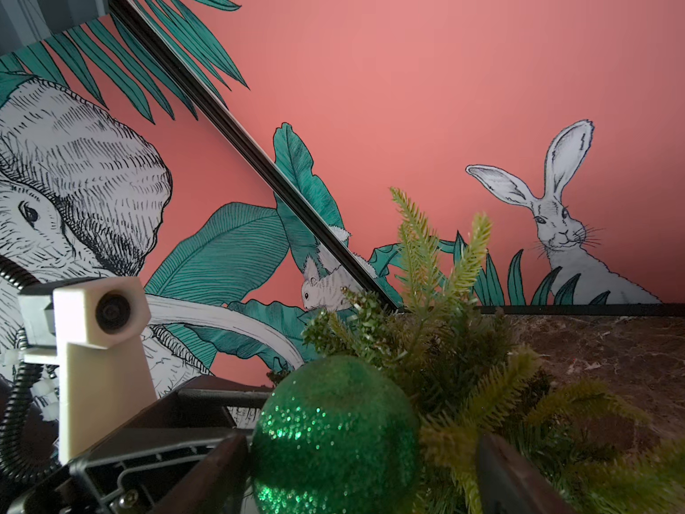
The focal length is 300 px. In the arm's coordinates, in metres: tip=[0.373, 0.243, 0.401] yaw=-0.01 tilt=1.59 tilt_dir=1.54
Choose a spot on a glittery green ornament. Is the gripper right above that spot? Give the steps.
Glittery green ornament: pixel (336, 431)
Spot straight below the gripper: (359, 445)
Gap right in the image ≈ 0.001 m
Gap up in the image ≈ -0.003 m
Image right, in the arm's axes = (cos(yaw), sin(yaw)) = (cos(-0.01), sin(-0.01)) = (1.000, -0.010)
Image up, in the arm's axes = (-sin(yaw), cos(yaw)) = (0.010, 1.000)
Move = gap right * image right + gap up * image up = 0.001 * (1.000, -0.010) + (-0.003) * (0.010, 1.000) = (0.001, -0.003) m
Goal = tip + move = (0.373, 0.243) + (0.001, -0.003) = (0.374, 0.240) m
Distance to move = sqrt(0.001^2 + (-0.003)^2) = 0.003 m
Lined up (within 0.02 m)? 0.003 < 0.02, so yes
